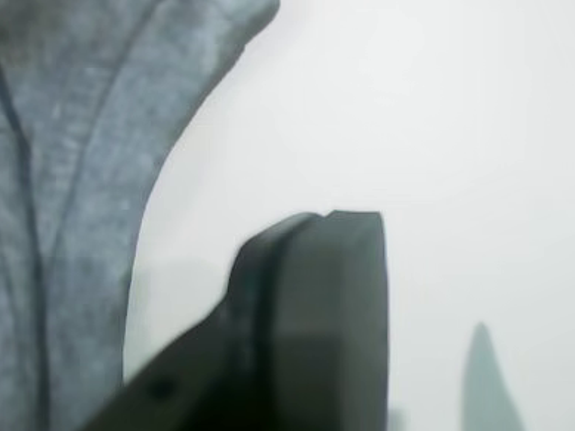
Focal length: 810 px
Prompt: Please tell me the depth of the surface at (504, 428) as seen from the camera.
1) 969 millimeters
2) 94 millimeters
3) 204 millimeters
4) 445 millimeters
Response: 3

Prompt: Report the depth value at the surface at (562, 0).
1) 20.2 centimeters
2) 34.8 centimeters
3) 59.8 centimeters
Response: 1

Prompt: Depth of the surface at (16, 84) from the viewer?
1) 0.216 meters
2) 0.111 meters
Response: 1

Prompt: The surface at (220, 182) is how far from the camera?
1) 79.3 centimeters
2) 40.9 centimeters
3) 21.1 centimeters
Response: 3

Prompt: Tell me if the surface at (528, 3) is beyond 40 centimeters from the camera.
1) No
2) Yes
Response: 1

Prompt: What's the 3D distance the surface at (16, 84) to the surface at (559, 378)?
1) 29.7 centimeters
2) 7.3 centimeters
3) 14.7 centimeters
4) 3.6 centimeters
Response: 3

